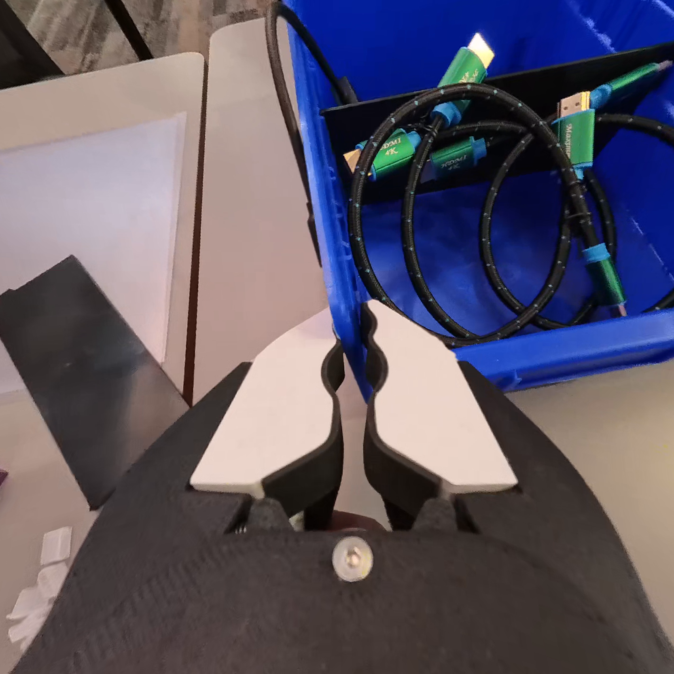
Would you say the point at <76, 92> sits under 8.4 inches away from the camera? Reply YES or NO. NO
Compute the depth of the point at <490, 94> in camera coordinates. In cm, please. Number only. 14.7
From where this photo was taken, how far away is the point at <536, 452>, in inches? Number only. 2.6
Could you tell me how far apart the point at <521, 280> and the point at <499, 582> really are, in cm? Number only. 19.3
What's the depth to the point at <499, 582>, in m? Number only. 0.046
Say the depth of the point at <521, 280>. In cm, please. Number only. 19.9
